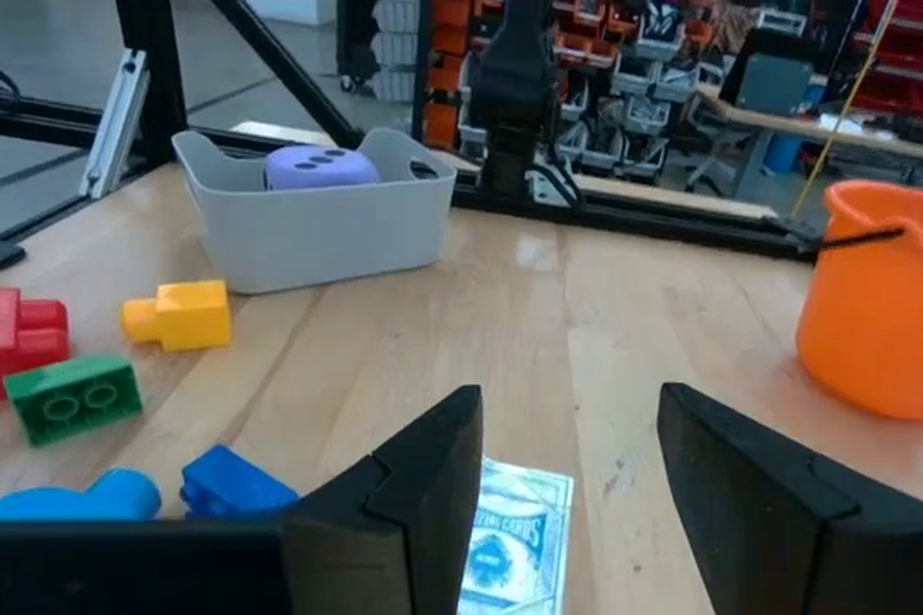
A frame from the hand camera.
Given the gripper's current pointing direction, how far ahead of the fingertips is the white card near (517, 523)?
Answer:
The along-axis distance from the fingertips to the white card near (517, 523) works out to 10.5 cm.
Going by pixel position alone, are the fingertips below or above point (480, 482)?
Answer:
In the 2D image, the fingertips are above point (480, 482).
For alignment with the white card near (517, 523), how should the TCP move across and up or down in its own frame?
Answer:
Aligning the claw with the white card near (517, 523) in the tool frame takes 1.0 cm left and 12.3 cm down.
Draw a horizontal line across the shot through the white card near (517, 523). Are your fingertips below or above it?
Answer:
The fingertips appear above the white card near (517, 523) in the shot.
